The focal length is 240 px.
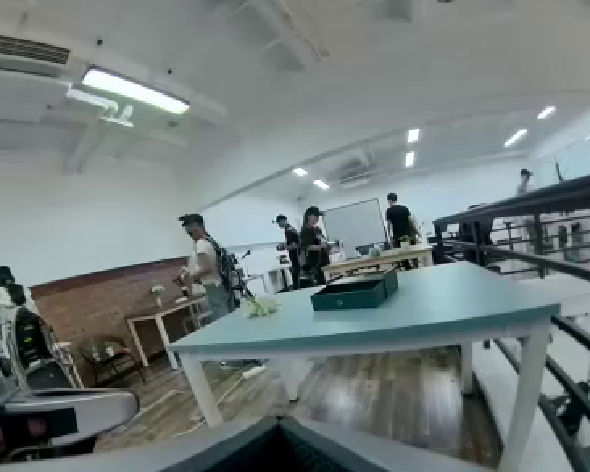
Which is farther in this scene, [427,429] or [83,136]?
[83,136]

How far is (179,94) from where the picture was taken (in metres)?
2.766

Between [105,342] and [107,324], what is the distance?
32.3 centimetres

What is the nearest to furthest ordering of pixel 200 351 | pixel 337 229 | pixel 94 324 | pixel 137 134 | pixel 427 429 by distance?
pixel 200 351 < pixel 427 429 < pixel 94 324 < pixel 137 134 < pixel 337 229

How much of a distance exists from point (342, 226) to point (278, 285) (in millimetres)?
2045

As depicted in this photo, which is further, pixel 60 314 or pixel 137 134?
pixel 137 134

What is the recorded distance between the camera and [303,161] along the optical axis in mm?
3305

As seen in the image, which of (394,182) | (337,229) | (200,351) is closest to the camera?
(200,351)

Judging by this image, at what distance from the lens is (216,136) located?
3.806m

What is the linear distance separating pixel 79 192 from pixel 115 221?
2.028 feet

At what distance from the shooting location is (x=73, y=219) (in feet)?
7.987

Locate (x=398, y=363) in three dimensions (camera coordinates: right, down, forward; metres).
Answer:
(0.792, 0.901, 1.566)

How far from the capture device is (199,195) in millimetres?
3978

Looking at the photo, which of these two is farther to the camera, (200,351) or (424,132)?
(424,132)

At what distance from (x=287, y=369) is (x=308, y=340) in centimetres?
105.5

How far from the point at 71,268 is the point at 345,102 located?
3.891m

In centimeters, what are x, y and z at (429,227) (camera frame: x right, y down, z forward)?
(322.2, -30.4, 563.3)

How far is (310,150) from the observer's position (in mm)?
3236

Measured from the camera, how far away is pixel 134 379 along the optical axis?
7.095 ft

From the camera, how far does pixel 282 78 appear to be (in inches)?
130.86

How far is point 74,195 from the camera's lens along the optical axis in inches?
99.56

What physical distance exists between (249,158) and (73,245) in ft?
8.604

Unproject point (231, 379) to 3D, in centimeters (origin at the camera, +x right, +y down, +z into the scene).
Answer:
(-57.0, 126.3, 187.0)
